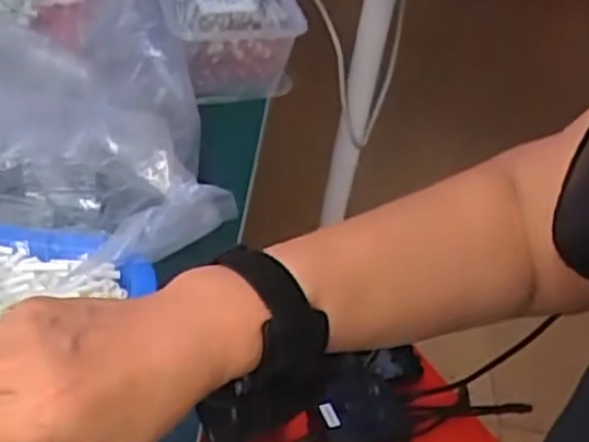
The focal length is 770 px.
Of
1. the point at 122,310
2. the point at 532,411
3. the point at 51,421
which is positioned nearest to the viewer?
the point at 51,421

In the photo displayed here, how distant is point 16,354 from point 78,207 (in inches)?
8.23

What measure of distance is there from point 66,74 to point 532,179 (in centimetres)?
30.6

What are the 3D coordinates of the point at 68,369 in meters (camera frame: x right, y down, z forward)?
(-0.094, 0.062, 0.310)

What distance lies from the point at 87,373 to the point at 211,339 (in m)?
0.060

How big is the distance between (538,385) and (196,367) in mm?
548

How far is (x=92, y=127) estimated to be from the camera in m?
0.469

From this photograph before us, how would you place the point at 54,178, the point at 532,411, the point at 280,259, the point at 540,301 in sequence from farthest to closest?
the point at 532,411 → the point at 54,178 → the point at 540,301 → the point at 280,259

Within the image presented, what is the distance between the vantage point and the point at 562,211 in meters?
0.358

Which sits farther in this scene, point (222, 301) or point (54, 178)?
point (54, 178)

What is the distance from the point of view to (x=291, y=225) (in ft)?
3.830

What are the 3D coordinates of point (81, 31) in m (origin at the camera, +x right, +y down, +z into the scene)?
(-0.157, -0.139, 0.562)

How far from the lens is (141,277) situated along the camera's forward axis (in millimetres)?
466

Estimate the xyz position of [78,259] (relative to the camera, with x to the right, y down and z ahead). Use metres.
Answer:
(-0.135, 0.024, 0.470)

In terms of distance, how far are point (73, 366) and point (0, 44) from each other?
0.256 meters

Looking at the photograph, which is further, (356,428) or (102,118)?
(356,428)

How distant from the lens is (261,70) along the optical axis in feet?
2.321

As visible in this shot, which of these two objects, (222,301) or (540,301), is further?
(540,301)

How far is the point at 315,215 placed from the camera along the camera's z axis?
3.878ft

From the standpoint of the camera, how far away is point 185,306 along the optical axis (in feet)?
1.173

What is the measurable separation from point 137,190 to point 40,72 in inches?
3.94

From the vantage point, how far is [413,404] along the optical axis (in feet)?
2.457

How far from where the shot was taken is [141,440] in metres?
0.326
